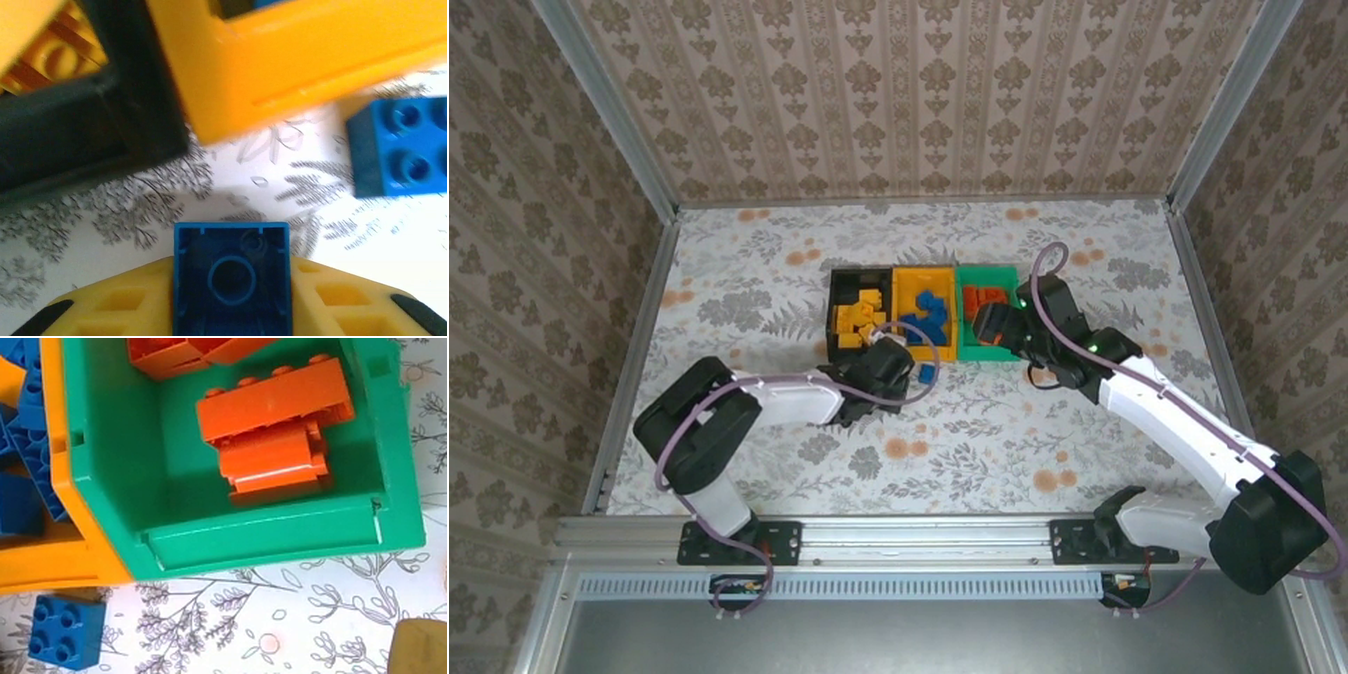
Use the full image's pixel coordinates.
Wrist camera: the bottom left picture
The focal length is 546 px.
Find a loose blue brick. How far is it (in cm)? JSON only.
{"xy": [66, 630], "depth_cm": 26.6}
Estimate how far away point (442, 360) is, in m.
0.236
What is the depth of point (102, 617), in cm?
28.0
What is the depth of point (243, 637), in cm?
25.1
